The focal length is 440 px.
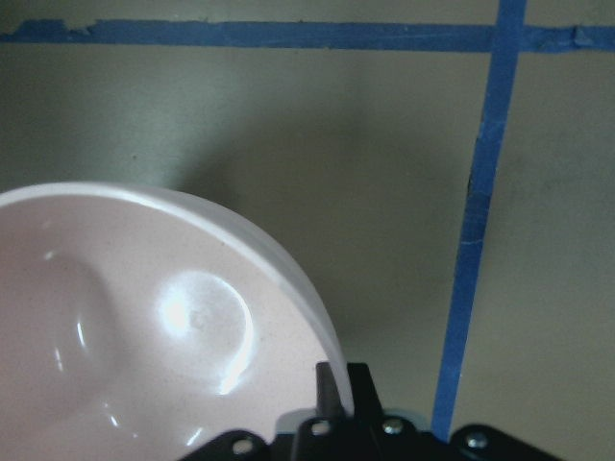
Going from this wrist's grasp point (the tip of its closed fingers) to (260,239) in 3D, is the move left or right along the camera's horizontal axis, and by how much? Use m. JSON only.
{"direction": "left", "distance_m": 0.031}

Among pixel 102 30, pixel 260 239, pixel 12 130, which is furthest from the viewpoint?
pixel 12 130

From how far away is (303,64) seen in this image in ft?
0.601

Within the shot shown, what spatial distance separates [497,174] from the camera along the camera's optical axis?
0.602 feet

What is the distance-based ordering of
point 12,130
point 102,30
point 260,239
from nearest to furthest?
point 260,239
point 102,30
point 12,130

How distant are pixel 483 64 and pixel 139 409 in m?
0.208

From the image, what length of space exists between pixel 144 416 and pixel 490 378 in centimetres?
16.3

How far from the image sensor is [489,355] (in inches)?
8.30

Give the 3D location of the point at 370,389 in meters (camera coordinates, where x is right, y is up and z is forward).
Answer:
(0.018, -0.050, 0.136)

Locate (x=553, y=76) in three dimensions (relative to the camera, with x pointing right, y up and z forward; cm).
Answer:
(9.1, 5.8, 16.8)

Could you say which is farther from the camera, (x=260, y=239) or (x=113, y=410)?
(x=113, y=410)

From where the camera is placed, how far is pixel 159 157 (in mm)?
208

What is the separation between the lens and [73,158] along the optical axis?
216 mm

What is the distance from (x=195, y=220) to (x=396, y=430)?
0.083 m

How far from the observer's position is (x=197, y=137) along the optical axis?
0.201 meters

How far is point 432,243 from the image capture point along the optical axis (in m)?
0.198

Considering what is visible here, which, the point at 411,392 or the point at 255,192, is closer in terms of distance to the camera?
the point at 255,192

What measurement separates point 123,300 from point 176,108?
0.299 ft

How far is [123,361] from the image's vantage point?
0.678ft

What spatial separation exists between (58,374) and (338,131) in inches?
6.29

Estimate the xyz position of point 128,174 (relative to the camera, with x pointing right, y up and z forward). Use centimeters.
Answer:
(-8.9, 2.6, 21.3)

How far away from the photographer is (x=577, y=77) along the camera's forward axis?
0.167 meters

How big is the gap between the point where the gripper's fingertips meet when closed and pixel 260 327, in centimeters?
5.8

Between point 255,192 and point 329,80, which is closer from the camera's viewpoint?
point 329,80

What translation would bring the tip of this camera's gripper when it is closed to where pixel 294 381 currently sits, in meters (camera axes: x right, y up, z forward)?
(-0.019, -0.006, 0.031)

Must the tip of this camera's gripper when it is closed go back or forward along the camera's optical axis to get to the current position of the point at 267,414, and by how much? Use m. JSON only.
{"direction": "forward", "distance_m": 0.036}
